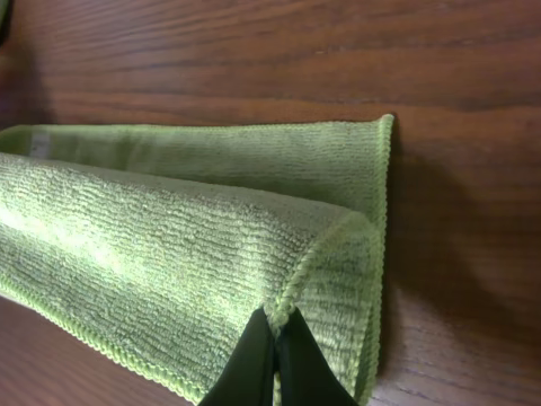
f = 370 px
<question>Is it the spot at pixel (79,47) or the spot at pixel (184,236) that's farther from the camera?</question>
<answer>The spot at pixel (79,47) is more distant.</answer>
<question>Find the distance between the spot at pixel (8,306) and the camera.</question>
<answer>About 25.9 cm.</answer>
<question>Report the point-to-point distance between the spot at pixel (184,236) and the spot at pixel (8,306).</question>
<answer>They're about 21.8 cm apart.</answer>
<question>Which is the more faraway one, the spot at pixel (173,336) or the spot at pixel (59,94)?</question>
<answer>The spot at pixel (59,94) is farther.</answer>
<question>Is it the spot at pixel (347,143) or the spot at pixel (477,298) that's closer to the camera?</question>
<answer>The closer one is the spot at pixel (477,298).</answer>
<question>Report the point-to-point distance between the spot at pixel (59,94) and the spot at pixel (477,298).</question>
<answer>~29.7 cm</answer>
